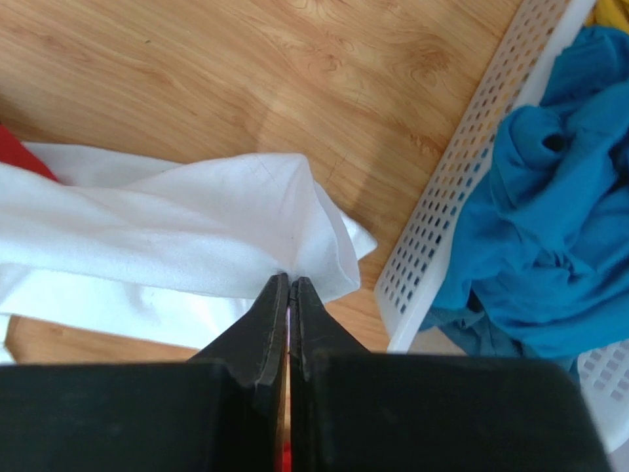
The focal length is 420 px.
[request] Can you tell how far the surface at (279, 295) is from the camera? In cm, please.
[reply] 11.9
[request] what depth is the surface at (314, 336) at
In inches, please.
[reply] 3.5
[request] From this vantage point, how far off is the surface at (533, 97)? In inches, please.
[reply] 9.6
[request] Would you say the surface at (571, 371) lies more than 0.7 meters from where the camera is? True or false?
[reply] false
